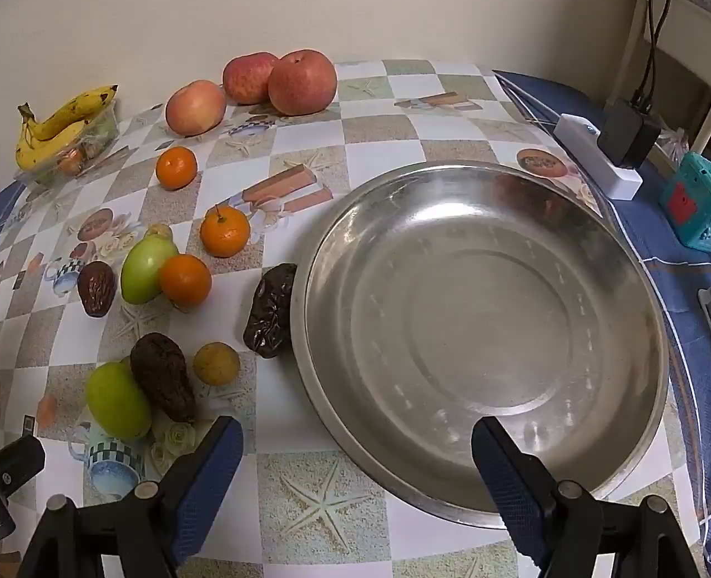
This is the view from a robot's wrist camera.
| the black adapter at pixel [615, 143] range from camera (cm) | 24.3 |
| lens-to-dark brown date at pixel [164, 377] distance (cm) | 16.5 |
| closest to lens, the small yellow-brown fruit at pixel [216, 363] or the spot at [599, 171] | small yellow-brown fruit at pixel [216, 363] |
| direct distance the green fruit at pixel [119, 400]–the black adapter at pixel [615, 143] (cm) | 45.1 |
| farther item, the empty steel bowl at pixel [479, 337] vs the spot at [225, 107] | spot at [225, 107] |
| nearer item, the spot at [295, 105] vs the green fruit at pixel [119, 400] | green fruit at pixel [119, 400] |
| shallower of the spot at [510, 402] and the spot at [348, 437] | spot at [348, 437] |
